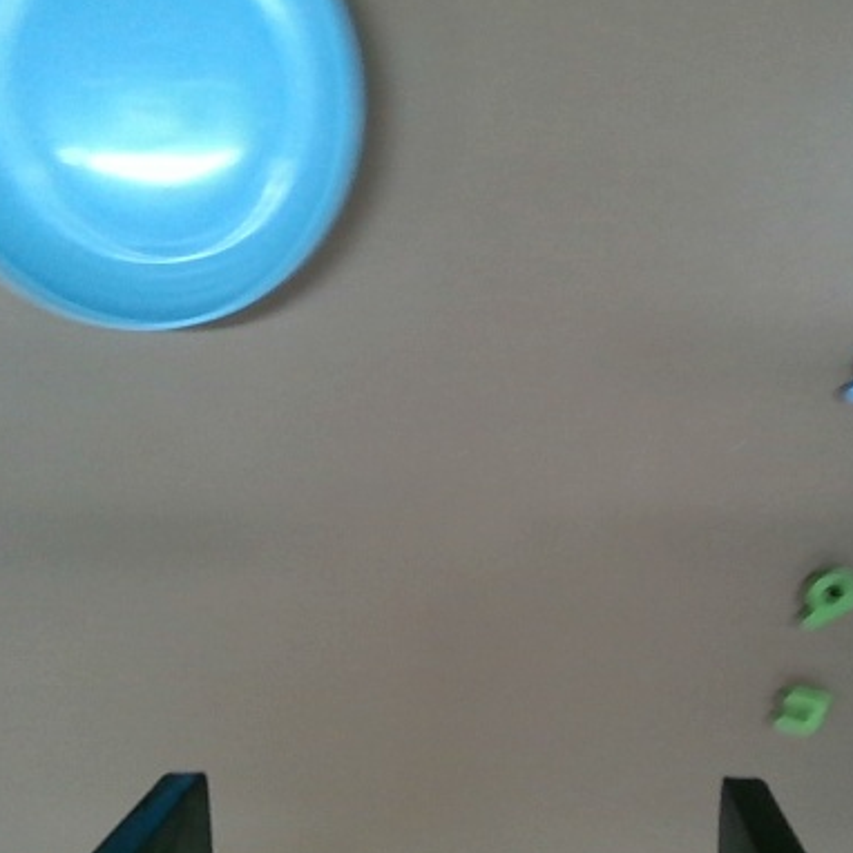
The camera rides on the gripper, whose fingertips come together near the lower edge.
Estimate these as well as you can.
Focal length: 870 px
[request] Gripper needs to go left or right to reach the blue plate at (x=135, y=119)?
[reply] left
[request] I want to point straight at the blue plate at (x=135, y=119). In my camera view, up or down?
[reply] up
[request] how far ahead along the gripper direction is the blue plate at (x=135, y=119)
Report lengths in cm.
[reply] 24.6
